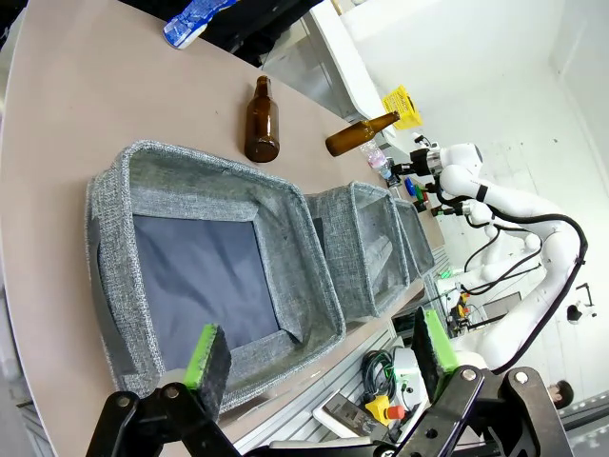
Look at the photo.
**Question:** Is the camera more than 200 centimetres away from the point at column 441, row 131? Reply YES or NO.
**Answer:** YES.

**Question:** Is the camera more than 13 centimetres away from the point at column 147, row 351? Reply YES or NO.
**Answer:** YES.

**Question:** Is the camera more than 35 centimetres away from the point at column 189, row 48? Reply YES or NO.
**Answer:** YES.

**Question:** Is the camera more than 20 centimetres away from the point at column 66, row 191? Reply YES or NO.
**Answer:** YES.

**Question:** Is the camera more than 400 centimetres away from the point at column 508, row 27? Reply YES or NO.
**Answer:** NO.

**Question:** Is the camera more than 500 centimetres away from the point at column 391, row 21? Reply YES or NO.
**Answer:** NO.

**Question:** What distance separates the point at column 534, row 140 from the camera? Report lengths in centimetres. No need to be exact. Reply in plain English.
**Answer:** Its depth is about 279 centimetres.

